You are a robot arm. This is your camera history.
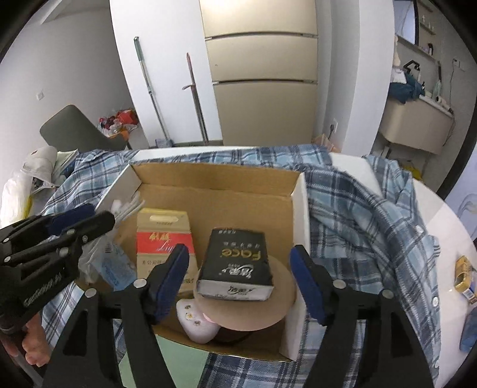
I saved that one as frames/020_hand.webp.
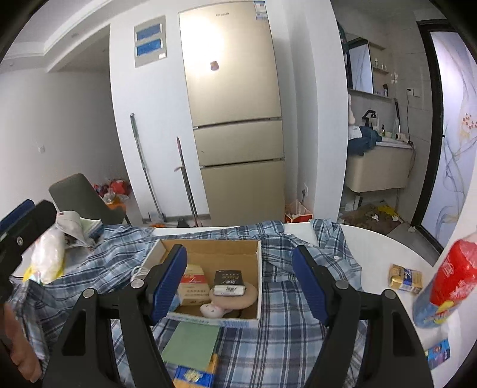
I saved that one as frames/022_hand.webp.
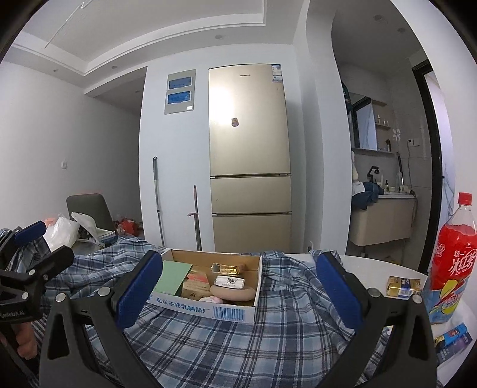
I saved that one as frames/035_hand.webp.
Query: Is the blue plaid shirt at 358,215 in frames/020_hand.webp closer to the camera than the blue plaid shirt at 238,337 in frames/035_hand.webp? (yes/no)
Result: yes
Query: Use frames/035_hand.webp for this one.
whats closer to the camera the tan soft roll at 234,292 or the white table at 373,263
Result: the tan soft roll
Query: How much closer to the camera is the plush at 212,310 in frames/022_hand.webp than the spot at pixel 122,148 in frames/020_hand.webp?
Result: 81.8 centimeters
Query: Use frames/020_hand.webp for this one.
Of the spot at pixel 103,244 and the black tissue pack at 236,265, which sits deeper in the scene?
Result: the spot at pixel 103,244
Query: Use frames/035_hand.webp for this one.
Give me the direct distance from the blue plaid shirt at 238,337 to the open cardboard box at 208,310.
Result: 6.5 centimeters
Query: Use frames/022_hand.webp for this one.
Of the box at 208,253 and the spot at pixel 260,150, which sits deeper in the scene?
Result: the spot at pixel 260,150
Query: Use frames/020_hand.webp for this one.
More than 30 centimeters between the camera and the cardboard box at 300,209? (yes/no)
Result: no
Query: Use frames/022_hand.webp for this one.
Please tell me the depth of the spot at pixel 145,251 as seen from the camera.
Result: 42.2 centimeters
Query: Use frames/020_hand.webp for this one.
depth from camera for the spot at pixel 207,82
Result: 120.1 centimeters
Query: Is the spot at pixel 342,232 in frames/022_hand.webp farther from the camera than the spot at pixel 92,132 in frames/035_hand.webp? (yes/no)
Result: no
